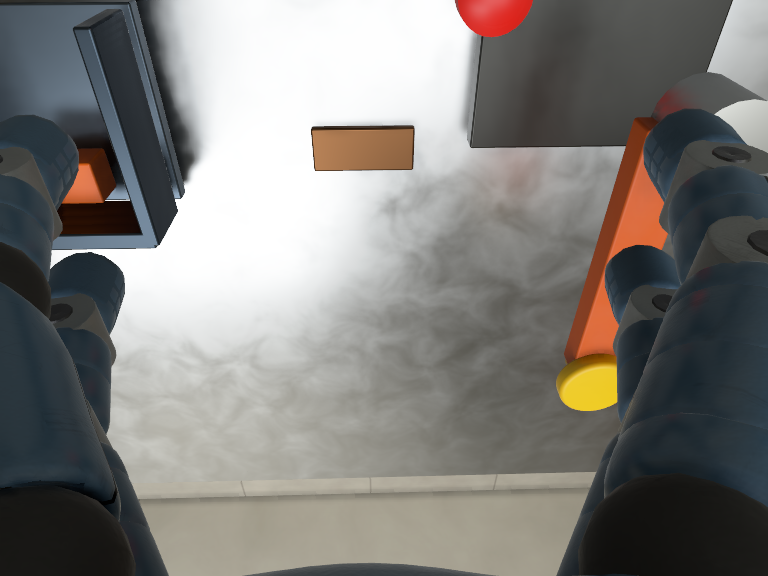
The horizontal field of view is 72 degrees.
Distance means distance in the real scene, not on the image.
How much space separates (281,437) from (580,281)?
0.445 meters

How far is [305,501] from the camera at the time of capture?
7.606 feet

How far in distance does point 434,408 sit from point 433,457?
11.2 centimetres

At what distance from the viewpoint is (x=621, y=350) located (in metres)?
0.120

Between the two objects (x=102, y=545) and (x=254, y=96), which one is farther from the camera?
(x=254, y=96)

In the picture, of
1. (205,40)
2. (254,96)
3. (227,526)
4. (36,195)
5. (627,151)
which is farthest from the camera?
(227,526)

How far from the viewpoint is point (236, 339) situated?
24.24 inches

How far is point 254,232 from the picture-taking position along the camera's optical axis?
52.6cm

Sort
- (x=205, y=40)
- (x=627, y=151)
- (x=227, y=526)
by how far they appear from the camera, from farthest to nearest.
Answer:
(x=227, y=526), (x=205, y=40), (x=627, y=151)

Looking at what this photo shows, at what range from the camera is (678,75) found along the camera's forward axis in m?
0.412

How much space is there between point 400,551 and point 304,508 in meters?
0.452

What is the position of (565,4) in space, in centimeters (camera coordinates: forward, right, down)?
(37.9, 13.0, -20.3)

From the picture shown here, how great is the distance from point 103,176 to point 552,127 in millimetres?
368

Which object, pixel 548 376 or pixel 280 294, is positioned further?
pixel 548 376

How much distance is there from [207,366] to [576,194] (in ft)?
1.512

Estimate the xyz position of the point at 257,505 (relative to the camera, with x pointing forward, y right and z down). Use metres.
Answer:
(2.304, -0.552, 0.948)

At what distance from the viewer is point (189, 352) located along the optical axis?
62.7 cm

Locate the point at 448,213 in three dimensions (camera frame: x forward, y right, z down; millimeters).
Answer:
(518, 63, -73)

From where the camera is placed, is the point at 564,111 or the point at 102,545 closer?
the point at 102,545

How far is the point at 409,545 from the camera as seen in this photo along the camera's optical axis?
2.168m

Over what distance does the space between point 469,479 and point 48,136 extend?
2398 mm

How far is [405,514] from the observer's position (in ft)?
7.453

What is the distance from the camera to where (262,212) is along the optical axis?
0.512 m
